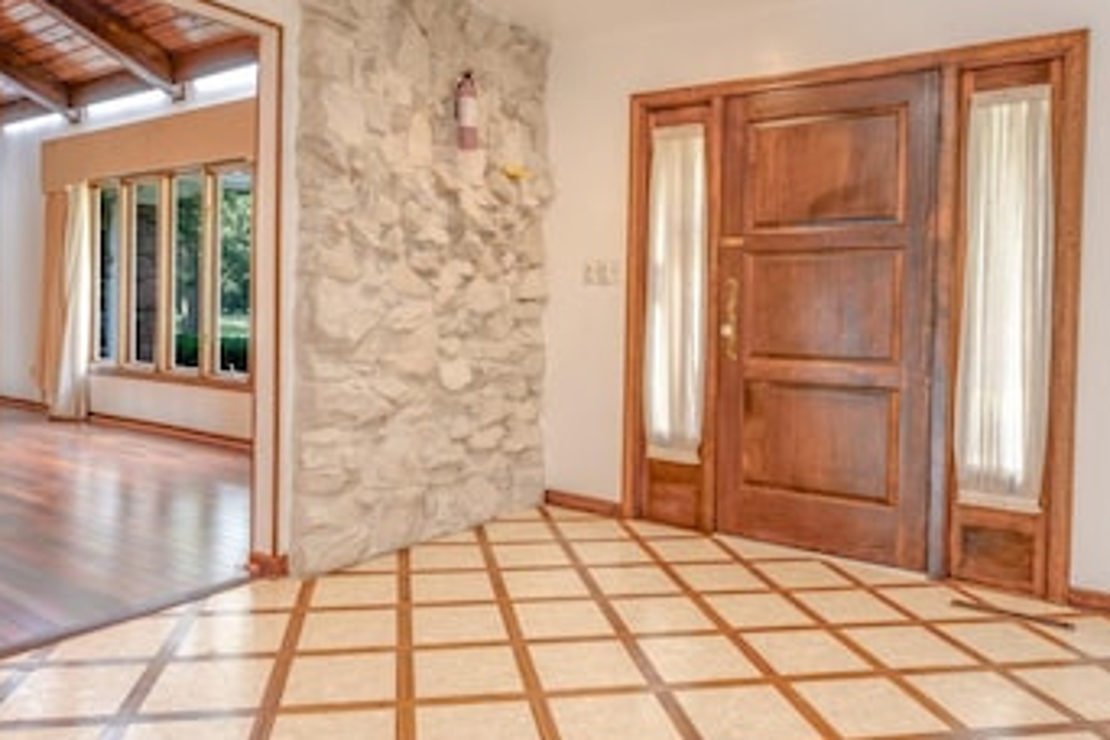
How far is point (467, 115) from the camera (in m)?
3.770
